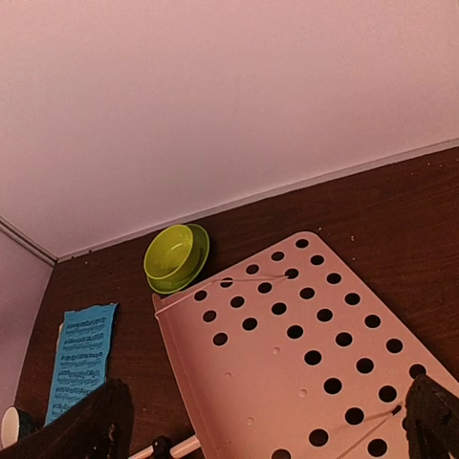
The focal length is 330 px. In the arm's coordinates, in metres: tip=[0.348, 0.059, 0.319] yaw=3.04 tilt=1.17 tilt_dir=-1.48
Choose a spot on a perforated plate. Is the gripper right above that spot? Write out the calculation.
Perforated plate: at (287, 363)
Where the gripper would land: (374, 432)
Offset right in the image ≈ -0.091 m
Offset up in the image ≈ 0.093 m
Image right, in the arm's axes = (cos(yaw), sin(yaw)) = (cos(3.04), sin(3.04)) = (-0.995, 0.101)
Image up, in the arm's axes = (-sin(yaw), cos(yaw)) = (-0.101, -0.995)
Move = offset right · image right + offset up · image up = -0.091 · (-0.995, 0.101) + 0.093 · (-0.101, -0.995) = (0.081, -0.102) m
Target = tip + move = (0.348, 0.059) + (0.081, -0.102) = (0.429, -0.043) m
Length of the move = √(0.081² + (-0.102)²) = 0.130 m
Lined up (within 0.02 m)? 0.130 ≥ 0.02, so no
